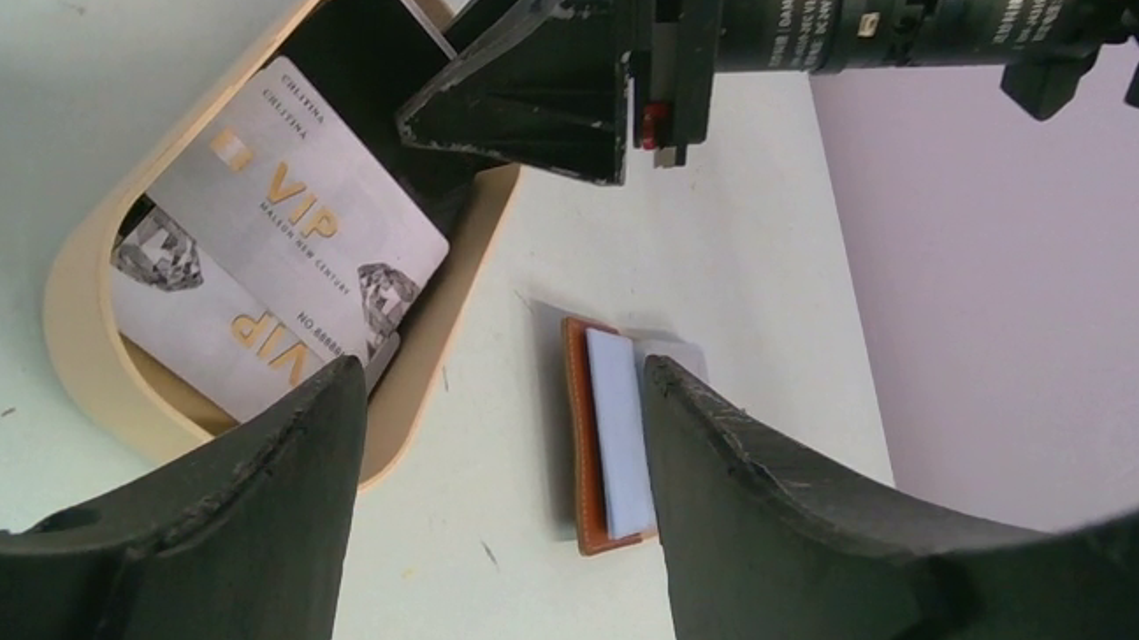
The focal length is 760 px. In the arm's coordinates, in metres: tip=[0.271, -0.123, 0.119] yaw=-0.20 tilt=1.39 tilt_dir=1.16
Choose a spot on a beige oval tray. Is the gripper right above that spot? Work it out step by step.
Beige oval tray: pixel (146, 407)
Going straight down, the gripper lands at: (204, 449)
Offset right in the picture ≈ -0.035 m
Offset up in the picture ≈ -0.001 m
Picture right, in the arm's axes = (cos(yaw), sin(yaw)) = (cos(-0.20), sin(-0.20)) = (0.980, -0.199)
Picture up, in the arm's axes = (-sin(yaw), cos(yaw)) = (0.199, 0.980)
Move = offset right × picture right + offset up × picture up = -0.035 × (0.980, -0.199) + (-0.001) × (0.199, 0.980) = (-0.034, 0.006) m
Target = tip + move = (0.271, -0.123) + (-0.034, 0.006) = (0.237, -0.117) m
Distance to move = √((-0.034)² + 0.006²) = 0.035 m
Lined up (within 0.02 m)? 0.035 ≥ 0.02, so no
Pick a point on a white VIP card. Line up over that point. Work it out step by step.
White VIP card: pixel (280, 192)
Going straight down, the gripper lands at: (204, 449)
Offset right in the picture ≈ -0.005 m (measured parallel to the ground, though from here the point appears right of the landing spot)
Offset up in the picture ≈ 0.071 m
Picture right, in the arm's axes = (cos(yaw), sin(yaw)) = (cos(-0.20), sin(-0.20)) = (0.980, -0.199)
Picture up, in the arm's axes = (-sin(yaw), cos(yaw)) = (0.199, 0.980)
Move = offset right × picture right + offset up × picture up = -0.005 × (0.980, -0.199) + 0.071 × (0.199, 0.980) = (0.009, 0.071) m
Target = tip + move = (0.271, -0.123) + (0.009, 0.071) = (0.280, -0.052) m
Distance to move = √(0.009² + 0.071²) = 0.072 m
Lined up before moving (within 0.02 m)? 0.072 ≥ 0.02, so no
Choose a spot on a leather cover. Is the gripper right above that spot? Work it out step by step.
Leather cover: pixel (591, 517)
Going straight down, the gripper lands at: (204, 449)
Offset right in the picture ≈ 0.173 m
Offset up in the picture ≈ -0.006 m
Picture right, in the arm's axes = (cos(yaw), sin(yaw)) = (cos(-0.20), sin(-0.20)) = (0.980, -0.199)
Picture up, in the arm's axes = (-sin(yaw), cos(yaw)) = (0.199, 0.980)
Move = offset right × picture right + offset up × picture up = 0.173 × (0.980, -0.199) + (-0.006) × (0.199, 0.980) = (0.168, -0.040) m
Target = tip + move = (0.271, -0.123) + (0.168, -0.040) = (0.439, -0.163) m
Distance to move = √(0.168² + (-0.040)²) = 0.173 m
Lined up (within 0.02 m)? 0.173 ≥ 0.02, so no
